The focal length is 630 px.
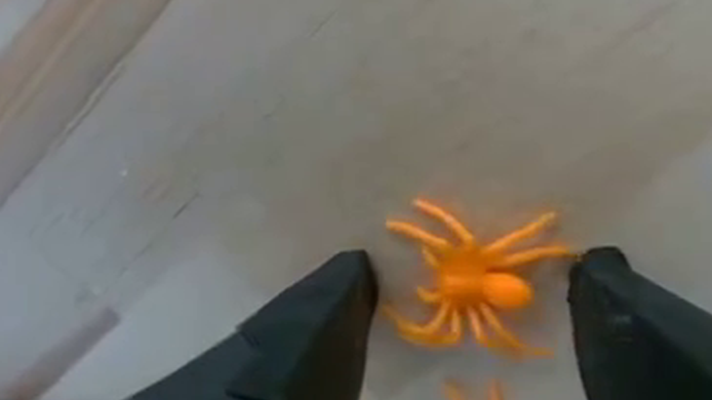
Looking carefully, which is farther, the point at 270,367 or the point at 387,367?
the point at 387,367

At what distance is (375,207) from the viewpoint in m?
0.097

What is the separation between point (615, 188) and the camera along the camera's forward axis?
0.300 ft

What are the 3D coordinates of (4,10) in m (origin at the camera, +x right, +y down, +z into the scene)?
(-0.051, -0.028, 0.096)

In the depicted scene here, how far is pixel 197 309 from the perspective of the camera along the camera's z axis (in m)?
0.106

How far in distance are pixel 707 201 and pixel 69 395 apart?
10.9cm

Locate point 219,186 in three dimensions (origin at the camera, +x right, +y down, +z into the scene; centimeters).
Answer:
(-2.1, -0.2, 10.0)

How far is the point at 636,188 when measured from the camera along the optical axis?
91 mm

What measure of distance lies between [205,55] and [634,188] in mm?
67

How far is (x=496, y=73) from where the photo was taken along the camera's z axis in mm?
89

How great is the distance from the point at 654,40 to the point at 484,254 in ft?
0.131

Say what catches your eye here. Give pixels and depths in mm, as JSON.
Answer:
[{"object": "smooth pale wood table", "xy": [609, 32], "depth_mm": 85}, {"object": "glossy orange plastic spider", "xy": [469, 280], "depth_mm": 98}]

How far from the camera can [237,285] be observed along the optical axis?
104 mm

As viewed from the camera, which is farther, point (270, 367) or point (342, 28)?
point (342, 28)

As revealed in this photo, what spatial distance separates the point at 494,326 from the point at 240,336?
0.044m

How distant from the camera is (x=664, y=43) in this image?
8.5 centimetres

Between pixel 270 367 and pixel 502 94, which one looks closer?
pixel 270 367

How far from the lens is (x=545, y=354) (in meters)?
0.101
